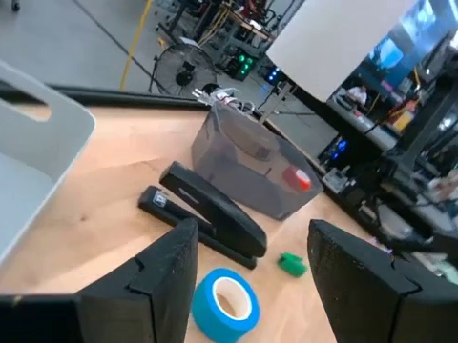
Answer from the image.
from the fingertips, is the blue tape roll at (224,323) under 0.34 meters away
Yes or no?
Yes
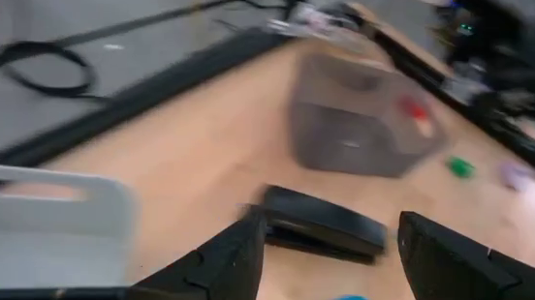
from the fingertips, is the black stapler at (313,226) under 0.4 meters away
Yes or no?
Yes
